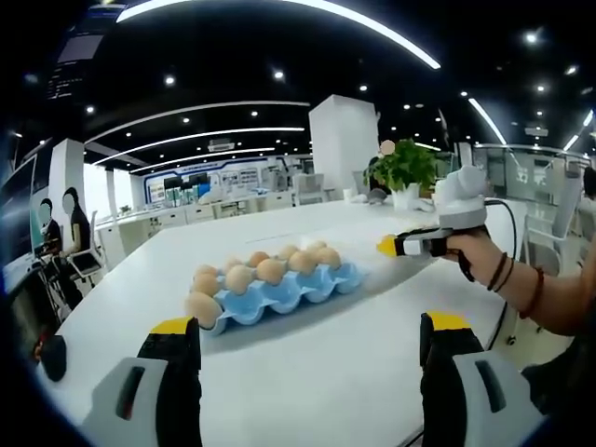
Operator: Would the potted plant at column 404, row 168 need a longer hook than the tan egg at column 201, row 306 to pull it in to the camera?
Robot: Yes.
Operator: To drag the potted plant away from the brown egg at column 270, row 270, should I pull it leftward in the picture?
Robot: No.
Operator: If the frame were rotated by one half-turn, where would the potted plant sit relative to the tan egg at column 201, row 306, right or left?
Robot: Left.
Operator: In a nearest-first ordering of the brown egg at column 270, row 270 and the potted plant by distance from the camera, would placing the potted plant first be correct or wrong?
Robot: Wrong.
